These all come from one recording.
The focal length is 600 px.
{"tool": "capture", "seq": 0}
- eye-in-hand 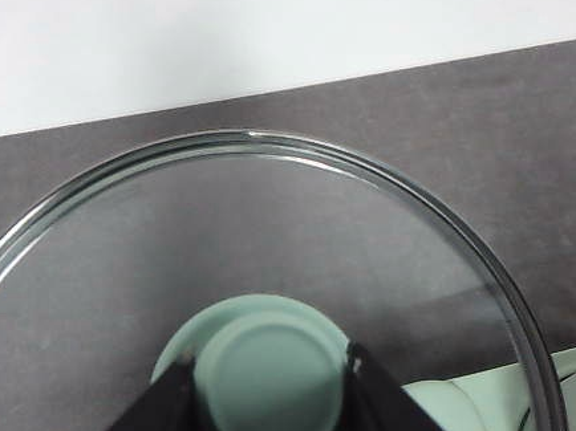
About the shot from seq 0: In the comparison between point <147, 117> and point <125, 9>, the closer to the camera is point <125, 9>.
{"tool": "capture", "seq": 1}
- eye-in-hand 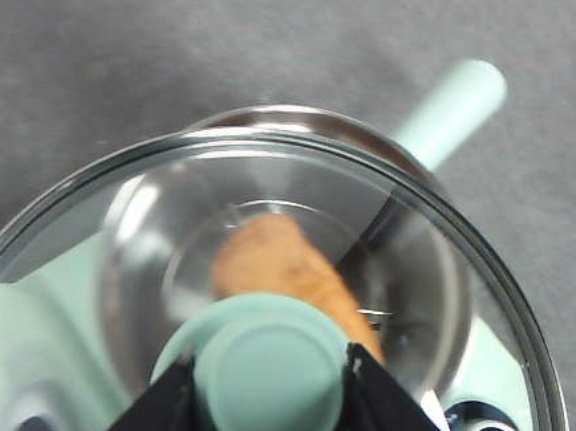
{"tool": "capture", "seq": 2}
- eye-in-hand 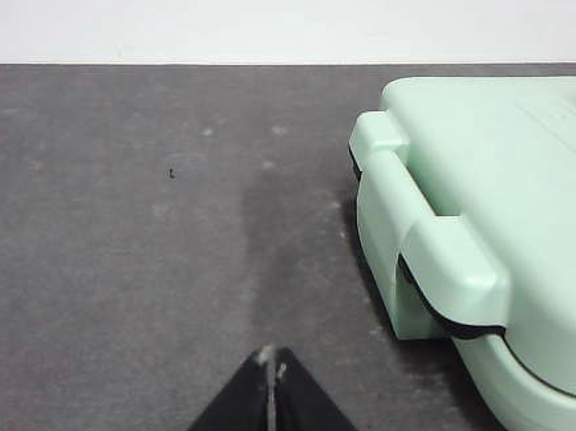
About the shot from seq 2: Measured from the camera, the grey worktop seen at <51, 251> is 36.2 centimeters away.
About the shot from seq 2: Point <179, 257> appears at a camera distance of 36.2 centimeters.
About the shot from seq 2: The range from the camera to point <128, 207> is 41.1 centimeters.
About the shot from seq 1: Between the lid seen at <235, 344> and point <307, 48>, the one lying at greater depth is point <307, 48>.
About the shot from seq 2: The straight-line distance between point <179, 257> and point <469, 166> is 17.5 centimeters.
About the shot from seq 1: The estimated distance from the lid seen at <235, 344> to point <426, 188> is 8.5 centimeters.
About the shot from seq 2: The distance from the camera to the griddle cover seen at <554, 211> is 25.3 centimeters.
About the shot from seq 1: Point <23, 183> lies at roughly 38.9 centimeters from the camera.
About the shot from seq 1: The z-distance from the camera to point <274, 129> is 16.9 centimeters.
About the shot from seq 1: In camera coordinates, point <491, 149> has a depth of 43.6 centimeters.
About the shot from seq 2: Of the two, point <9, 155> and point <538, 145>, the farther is point <9, 155>.
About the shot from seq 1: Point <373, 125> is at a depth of 43.2 centimeters.
